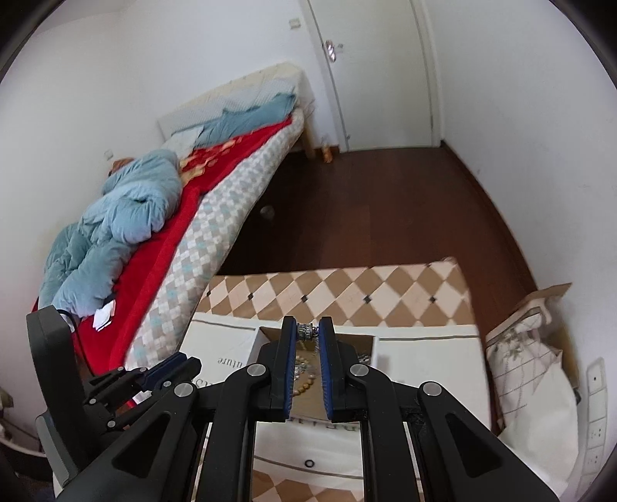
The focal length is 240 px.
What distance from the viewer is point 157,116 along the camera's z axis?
1.83m

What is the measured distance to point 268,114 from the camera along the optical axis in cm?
146.3

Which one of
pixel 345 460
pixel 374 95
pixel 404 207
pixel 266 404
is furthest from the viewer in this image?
pixel 374 95

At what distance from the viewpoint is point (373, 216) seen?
4.178ft

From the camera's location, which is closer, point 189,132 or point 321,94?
point 321,94

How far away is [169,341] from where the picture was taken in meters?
0.49

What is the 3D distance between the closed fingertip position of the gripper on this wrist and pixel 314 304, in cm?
31.2

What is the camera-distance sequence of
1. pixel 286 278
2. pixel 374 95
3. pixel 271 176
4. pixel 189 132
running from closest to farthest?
pixel 286 278 → pixel 271 176 → pixel 374 95 → pixel 189 132

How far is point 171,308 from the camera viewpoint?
52.4cm

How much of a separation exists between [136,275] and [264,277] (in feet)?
1.40

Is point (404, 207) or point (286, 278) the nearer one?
point (286, 278)

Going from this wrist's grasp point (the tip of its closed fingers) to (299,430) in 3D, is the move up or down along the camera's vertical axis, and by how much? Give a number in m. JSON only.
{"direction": "down", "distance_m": 0.210}

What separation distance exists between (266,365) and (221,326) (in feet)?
1.39

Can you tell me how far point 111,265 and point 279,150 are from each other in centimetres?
98.3

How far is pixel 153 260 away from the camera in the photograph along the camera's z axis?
609 millimetres

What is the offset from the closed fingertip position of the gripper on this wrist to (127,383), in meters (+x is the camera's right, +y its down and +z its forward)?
(-0.158, 0.069, 0.015)

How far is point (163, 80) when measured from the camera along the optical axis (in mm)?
1524

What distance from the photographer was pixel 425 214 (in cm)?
118.6

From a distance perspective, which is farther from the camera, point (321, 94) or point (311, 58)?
point (321, 94)

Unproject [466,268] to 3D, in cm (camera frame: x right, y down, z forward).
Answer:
(71.3, 2.7, 89.0)

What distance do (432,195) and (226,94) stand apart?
1.83 metres

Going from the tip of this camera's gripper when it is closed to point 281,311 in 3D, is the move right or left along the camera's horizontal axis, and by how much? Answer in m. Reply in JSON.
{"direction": "left", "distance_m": 0.048}

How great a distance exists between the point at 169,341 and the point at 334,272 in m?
0.43

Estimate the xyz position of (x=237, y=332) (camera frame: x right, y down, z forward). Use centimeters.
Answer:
(-13.5, 13.6, 43.7)

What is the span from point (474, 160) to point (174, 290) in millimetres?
1706

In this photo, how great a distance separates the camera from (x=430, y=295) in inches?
15.09

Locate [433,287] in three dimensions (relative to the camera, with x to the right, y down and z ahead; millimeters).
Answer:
(233, 46, 393)
